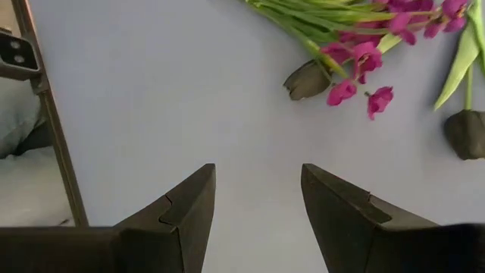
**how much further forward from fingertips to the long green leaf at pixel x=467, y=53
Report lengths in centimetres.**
13.8

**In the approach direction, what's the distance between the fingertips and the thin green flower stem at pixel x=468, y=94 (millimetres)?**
132

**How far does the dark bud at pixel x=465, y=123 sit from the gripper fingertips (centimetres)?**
22.0

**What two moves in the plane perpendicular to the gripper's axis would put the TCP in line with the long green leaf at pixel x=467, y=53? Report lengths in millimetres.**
right: 195, up: 47

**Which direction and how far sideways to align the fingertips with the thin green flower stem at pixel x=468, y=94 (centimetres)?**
right: 20.4

